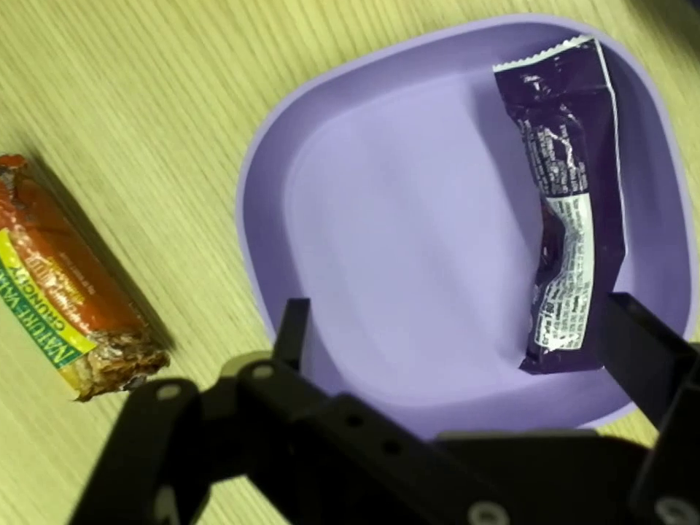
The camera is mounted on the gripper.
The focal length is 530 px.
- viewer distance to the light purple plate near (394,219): 0.252 m
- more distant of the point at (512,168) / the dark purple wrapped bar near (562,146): The point at (512,168)
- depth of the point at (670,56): 0.231 m
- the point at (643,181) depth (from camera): 0.229 m
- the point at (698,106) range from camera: 0.235 m
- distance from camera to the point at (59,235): 0.246 m
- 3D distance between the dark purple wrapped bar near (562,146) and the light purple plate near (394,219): 0.081 m
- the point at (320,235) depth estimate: 0.255 m
